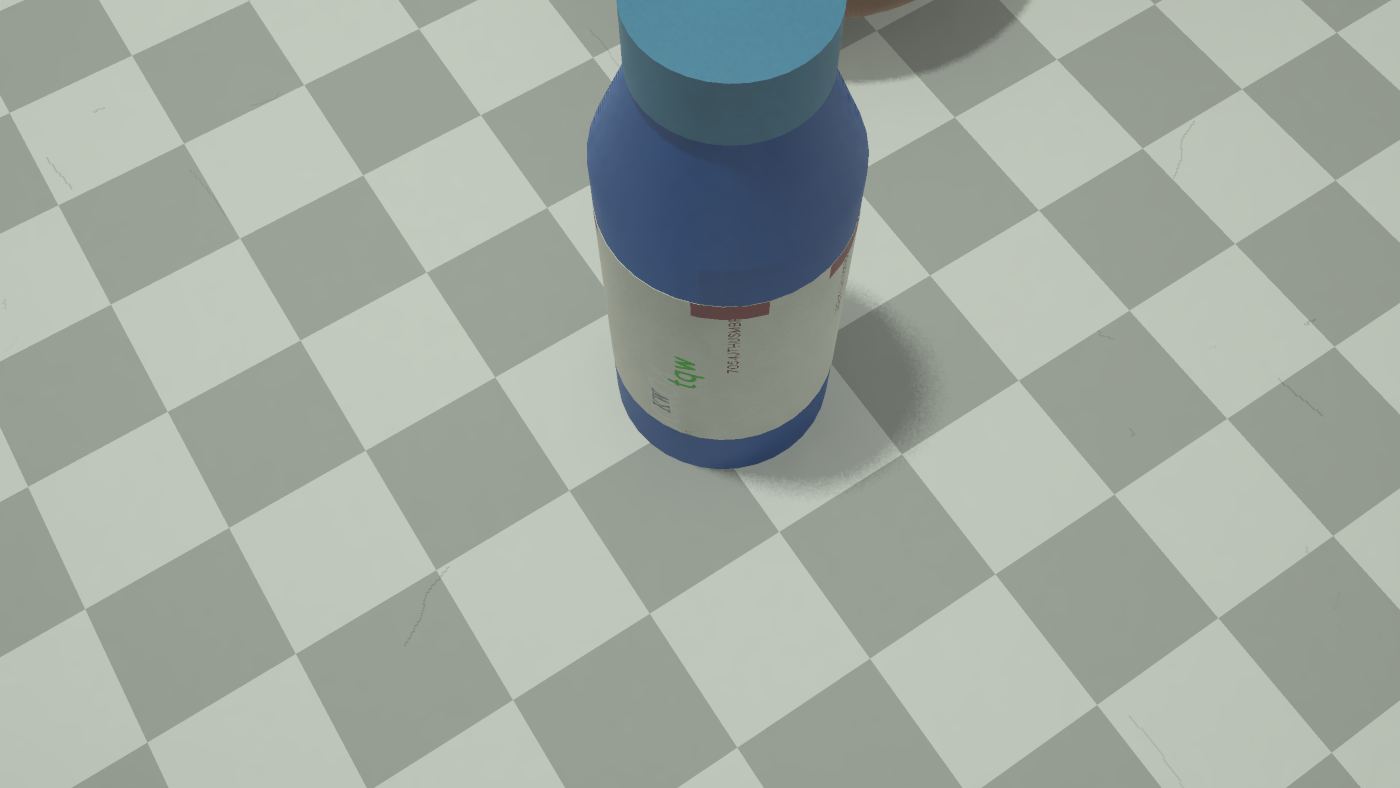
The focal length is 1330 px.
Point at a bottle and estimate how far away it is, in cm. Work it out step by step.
Location: (726, 219)
Edge pixels: (596, 234), (855, 234)
Span in pixels = 855 - 596 = 259 px
True span ≈ 4.0 cm
Distance = focal length * true span / span in pixels = 1330 * 4.0 / 259 = 20.5 cm
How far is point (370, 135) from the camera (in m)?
0.299
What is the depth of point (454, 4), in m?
0.315
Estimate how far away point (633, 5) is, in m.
0.171
